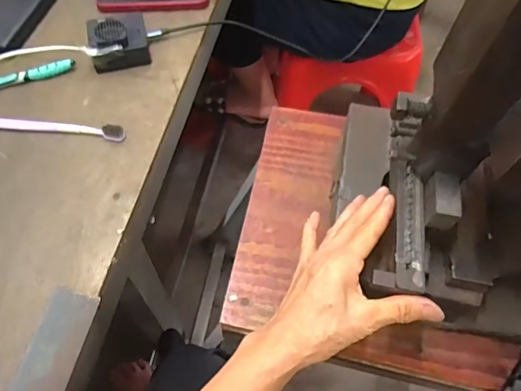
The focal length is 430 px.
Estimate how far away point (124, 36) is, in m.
0.55
